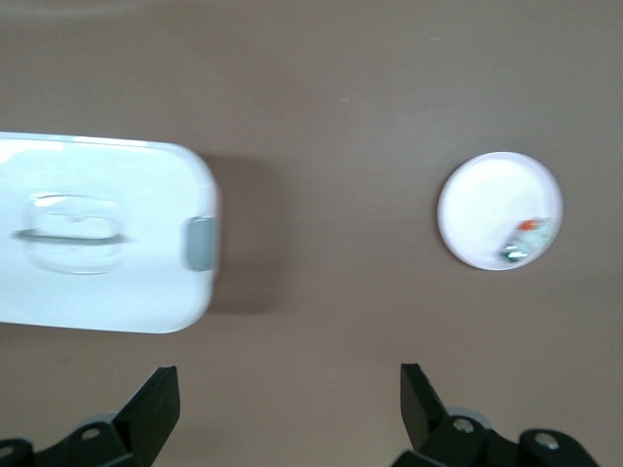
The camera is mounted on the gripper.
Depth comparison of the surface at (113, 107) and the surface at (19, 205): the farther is the surface at (113, 107).
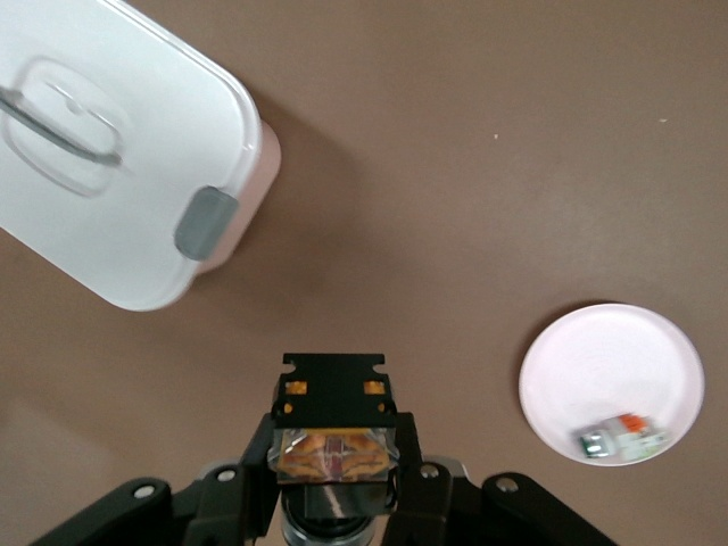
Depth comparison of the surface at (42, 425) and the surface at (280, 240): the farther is the surface at (42, 425).
